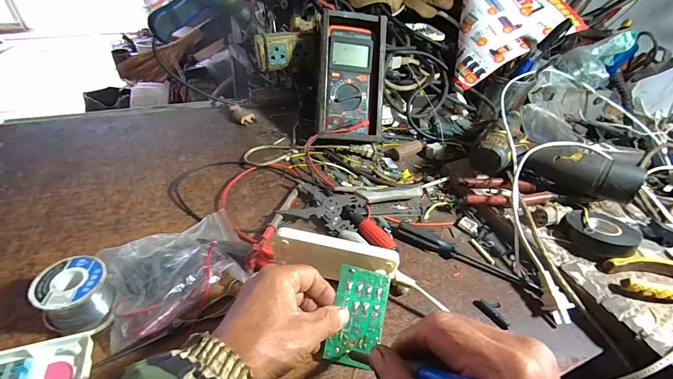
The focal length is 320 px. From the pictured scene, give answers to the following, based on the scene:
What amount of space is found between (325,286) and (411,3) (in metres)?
0.69

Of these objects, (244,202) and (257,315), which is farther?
(244,202)

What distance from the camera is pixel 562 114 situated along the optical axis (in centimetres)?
62.4

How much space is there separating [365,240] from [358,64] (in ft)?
1.01

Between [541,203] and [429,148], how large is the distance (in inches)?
7.42

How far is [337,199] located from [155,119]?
36.4 cm

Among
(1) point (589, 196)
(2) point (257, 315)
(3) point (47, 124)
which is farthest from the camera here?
(3) point (47, 124)

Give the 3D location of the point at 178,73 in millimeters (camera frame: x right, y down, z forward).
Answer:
(-889, -653, 1805)

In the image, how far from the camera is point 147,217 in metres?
0.39

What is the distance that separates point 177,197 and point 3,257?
0.569 ft

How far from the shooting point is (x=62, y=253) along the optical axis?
344mm

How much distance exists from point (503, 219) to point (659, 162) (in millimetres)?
310

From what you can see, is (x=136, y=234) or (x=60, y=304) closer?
(x=60, y=304)

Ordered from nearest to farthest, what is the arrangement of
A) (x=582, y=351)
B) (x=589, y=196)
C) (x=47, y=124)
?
(x=582, y=351) → (x=589, y=196) → (x=47, y=124)

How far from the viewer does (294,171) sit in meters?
0.49

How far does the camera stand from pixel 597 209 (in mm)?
461

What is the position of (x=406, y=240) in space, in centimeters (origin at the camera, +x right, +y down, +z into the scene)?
(8.8, 6.5, 40.4)

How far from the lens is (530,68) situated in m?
0.59

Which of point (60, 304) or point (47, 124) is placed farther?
point (47, 124)

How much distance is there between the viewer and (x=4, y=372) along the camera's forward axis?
9.53 inches

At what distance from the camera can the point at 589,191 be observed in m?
0.42

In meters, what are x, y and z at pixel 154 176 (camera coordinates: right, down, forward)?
(-0.255, -0.019, 0.449)

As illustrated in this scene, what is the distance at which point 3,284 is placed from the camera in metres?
0.31
